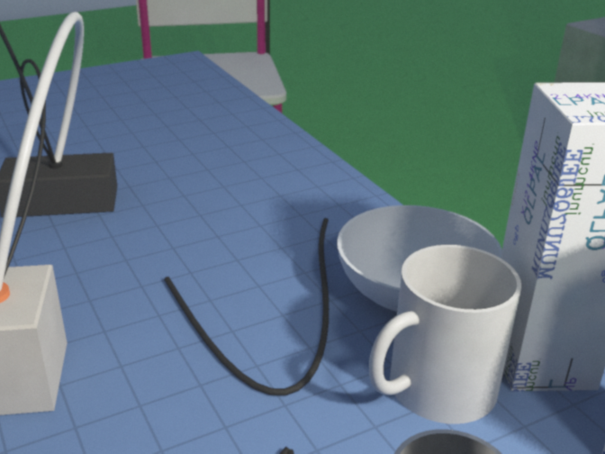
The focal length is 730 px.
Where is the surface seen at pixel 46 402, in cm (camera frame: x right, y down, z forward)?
(-19.0, 13.0, 53.8)

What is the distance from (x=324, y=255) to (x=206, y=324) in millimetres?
155

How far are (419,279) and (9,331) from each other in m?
0.30

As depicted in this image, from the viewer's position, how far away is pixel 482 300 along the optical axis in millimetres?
573

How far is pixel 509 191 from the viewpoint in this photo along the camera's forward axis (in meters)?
2.64

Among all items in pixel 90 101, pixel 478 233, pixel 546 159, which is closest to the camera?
pixel 546 159

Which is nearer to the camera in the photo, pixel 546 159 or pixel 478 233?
pixel 546 159

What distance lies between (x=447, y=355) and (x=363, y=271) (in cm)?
19.1

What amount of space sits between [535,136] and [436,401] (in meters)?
0.20

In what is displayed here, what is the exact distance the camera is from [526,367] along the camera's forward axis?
564 millimetres

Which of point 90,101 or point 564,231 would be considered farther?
point 90,101

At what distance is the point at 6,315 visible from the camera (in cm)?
51.0

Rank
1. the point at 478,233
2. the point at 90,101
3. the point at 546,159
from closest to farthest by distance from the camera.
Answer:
1. the point at 546,159
2. the point at 478,233
3. the point at 90,101

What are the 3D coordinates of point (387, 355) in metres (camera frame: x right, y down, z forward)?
(0.070, 0.106, 0.609)

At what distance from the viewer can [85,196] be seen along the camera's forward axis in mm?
784

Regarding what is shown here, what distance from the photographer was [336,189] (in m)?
0.85

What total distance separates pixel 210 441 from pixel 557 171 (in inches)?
11.94

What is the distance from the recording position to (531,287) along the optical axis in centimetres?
53.2

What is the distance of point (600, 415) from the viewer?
558 millimetres

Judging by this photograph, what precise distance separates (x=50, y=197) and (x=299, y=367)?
35.6 cm

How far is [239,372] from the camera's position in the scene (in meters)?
0.58

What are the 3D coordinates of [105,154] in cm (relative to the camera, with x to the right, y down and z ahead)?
(-22.2, -8.2, 81.8)
